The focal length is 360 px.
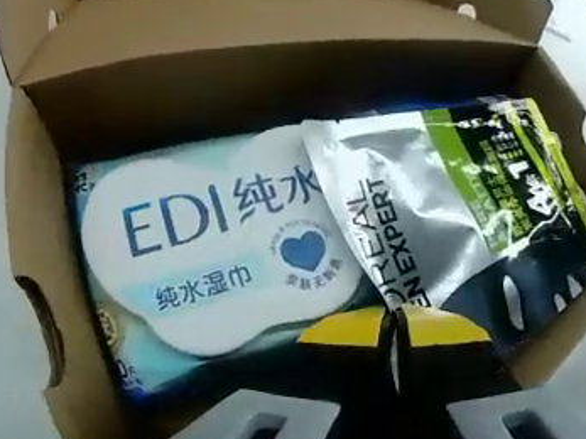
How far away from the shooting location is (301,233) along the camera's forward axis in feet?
0.410

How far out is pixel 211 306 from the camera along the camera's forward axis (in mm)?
113

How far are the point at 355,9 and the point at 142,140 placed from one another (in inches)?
5.64

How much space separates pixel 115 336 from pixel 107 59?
0.091 meters

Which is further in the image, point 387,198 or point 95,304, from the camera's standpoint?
point 387,198

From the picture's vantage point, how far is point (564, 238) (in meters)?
0.148

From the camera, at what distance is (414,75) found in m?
0.165

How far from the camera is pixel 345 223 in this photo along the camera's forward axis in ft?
0.421

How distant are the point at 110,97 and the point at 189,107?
33 millimetres

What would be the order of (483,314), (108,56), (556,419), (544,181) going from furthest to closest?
(544,181), (483,314), (108,56), (556,419)

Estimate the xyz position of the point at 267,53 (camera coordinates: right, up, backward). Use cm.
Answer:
(-1.2, 6.1, -12.4)

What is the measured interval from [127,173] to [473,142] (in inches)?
6.02

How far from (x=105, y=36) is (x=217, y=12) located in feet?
0.194

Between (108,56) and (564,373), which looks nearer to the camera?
(108,56)

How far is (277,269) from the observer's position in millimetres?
120

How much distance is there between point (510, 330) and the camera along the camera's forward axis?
0.129 m

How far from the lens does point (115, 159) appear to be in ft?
0.429

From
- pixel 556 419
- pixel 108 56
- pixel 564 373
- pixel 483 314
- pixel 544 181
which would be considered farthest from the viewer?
pixel 564 373

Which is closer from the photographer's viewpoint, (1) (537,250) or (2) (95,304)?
(2) (95,304)

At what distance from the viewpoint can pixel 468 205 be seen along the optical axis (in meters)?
0.141

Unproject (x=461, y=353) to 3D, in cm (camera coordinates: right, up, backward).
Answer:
(4.0, -3.6, -8.0)

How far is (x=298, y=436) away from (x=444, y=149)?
0.441 feet

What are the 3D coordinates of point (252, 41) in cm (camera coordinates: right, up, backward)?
(-1.7, 6.3, -11.9)
